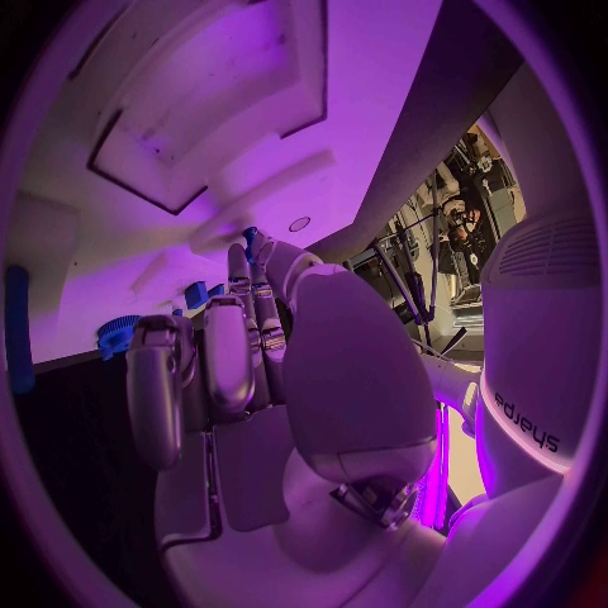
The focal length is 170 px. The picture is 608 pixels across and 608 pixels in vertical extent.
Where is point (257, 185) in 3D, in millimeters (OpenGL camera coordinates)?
(-25, 56, -91)

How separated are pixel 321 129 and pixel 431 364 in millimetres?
535

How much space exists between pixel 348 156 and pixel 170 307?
0.236 metres

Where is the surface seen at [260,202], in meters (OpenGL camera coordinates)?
(-0.026, 0.053, -0.102)

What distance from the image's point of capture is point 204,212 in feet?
0.292

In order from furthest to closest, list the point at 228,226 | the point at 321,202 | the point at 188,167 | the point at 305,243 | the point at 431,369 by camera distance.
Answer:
the point at 431,369 → the point at 305,243 → the point at 321,202 → the point at 228,226 → the point at 188,167

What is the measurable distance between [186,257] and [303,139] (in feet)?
0.349

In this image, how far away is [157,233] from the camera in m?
0.079

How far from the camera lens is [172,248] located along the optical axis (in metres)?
0.099

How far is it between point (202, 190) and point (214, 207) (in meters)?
0.038

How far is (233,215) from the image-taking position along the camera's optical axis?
0.337 feet

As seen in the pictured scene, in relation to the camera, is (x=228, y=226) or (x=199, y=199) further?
(x=228, y=226)

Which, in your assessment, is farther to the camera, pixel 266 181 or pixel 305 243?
pixel 305 243

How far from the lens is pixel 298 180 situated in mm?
101

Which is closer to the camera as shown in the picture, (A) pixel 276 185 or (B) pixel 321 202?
(A) pixel 276 185

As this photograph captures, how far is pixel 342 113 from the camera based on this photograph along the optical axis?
0.067m

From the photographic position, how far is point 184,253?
0.110 m

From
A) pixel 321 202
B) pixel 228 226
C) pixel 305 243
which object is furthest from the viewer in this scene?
pixel 305 243

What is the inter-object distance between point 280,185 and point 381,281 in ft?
5.097

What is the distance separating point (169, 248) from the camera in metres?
0.097

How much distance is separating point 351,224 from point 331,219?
8.9cm

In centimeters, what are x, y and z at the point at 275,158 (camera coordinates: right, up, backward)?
(-1.3, 6.2, -7.9)

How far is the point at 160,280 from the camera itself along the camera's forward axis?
0.377 feet
